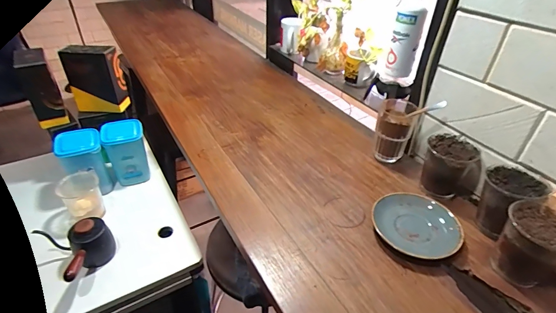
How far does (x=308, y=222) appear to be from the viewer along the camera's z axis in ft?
1.863

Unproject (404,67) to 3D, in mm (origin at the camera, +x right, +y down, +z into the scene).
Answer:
(281, -197, 735)

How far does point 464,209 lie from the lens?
0.617m

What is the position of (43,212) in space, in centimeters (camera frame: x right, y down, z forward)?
(-55.0, 13.2, 77.4)

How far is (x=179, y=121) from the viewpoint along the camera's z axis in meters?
0.811

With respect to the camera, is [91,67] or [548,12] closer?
[548,12]

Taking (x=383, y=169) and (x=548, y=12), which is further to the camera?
(x=383, y=169)

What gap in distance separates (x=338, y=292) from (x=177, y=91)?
26.09 inches

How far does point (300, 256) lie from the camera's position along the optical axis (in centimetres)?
51.5

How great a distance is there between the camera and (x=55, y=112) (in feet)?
2.564

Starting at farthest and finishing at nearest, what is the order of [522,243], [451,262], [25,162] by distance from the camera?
1. [25,162]
2. [451,262]
3. [522,243]

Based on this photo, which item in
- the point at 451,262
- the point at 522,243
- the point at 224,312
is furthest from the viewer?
the point at 224,312

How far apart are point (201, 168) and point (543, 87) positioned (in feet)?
1.972

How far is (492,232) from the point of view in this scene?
21.39 inches

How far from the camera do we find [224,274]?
0.873 m

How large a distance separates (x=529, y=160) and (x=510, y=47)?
0.182m

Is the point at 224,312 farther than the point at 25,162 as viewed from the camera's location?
Yes

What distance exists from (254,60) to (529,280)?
0.968m

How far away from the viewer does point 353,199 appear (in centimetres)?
60.7

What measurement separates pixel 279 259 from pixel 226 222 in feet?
0.440

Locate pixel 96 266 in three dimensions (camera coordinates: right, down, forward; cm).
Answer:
(-36.8, 22.4, 67.0)

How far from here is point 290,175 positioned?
0.661 m

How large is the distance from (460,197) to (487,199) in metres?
0.083
